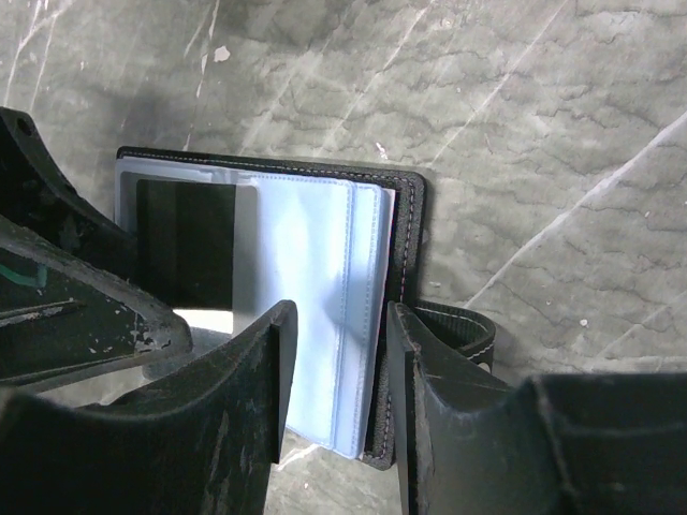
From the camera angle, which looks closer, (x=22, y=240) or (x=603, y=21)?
(x=603, y=21)

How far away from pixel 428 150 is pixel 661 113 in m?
0.062

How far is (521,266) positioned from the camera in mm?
134

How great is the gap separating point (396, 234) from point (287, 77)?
75 millimetres

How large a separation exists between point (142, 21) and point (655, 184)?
0.220 meters

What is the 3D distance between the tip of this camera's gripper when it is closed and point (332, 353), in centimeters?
2.0

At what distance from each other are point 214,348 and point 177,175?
0.075 metres

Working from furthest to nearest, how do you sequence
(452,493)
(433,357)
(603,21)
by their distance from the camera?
(603,21) > (433,357) > (452,493)

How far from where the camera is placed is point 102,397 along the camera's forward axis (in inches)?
10.70

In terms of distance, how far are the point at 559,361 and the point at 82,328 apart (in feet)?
0.487

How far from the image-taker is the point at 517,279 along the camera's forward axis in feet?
0.442

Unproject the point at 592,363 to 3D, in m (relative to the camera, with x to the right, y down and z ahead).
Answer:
(0.069, 0.029, 0.126)

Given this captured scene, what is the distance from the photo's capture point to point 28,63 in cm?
27.8

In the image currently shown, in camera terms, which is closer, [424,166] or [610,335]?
[610,335]

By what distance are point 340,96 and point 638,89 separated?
0.090 m

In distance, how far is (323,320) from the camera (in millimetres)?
163

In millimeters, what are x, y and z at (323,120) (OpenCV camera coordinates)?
(-7, -49, 166)

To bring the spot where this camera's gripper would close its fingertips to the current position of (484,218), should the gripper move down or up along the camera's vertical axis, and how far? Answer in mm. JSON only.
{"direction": "up", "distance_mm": 30}

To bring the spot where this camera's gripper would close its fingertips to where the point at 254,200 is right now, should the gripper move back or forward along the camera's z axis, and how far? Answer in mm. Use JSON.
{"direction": "forward", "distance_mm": 27}

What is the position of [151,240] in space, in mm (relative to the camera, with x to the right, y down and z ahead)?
(-87, -8, 214)

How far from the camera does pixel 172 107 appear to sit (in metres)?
0.211

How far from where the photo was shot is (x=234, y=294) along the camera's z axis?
18.8 centimetres

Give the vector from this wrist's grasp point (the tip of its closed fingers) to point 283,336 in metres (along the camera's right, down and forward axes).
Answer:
(-0.016, 0.004, -0.021)

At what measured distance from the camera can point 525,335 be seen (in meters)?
0.135

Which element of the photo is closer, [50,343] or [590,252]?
[590,252]

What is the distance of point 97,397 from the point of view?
10.85 inches

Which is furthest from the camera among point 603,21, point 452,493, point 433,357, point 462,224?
point 462,224
